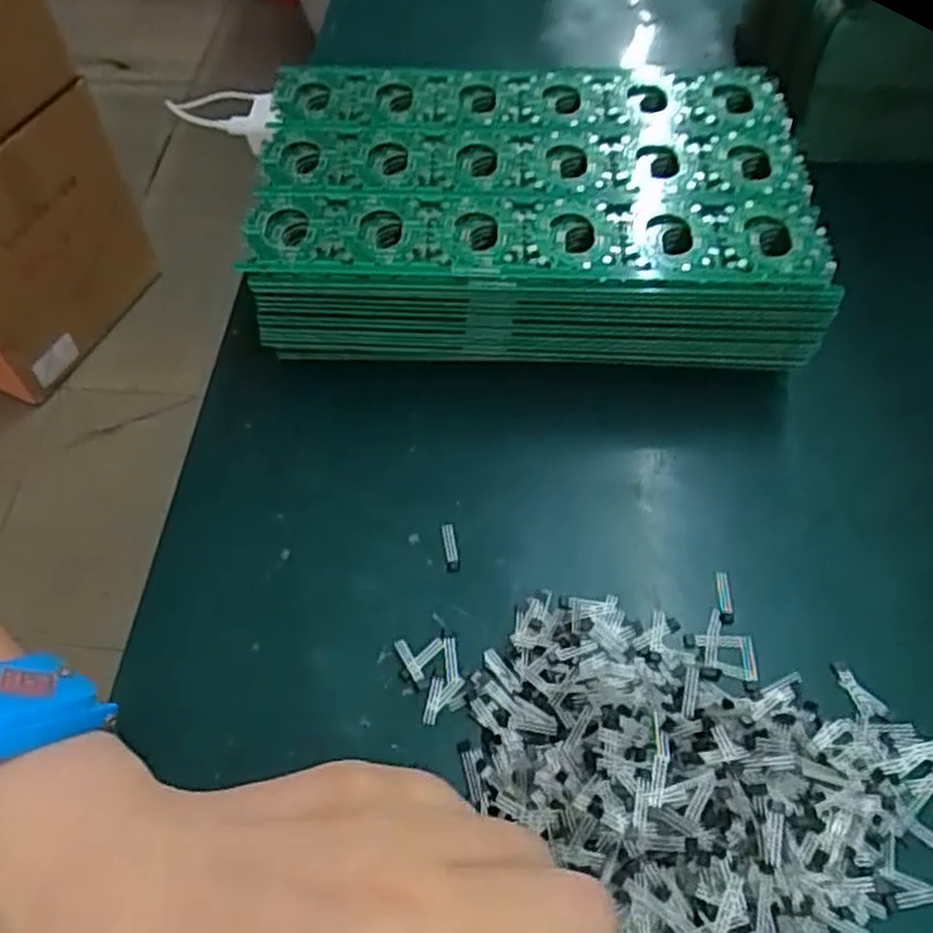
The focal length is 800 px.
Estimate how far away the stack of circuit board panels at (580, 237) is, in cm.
33.1
